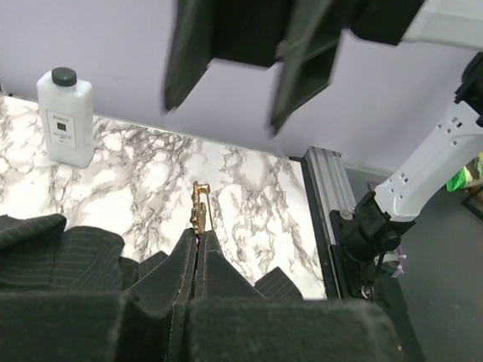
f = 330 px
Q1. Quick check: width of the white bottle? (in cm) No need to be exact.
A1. 8 centimeters

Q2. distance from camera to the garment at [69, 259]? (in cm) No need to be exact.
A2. 49 centimeters

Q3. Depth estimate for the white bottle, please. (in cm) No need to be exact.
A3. 51 centimeters

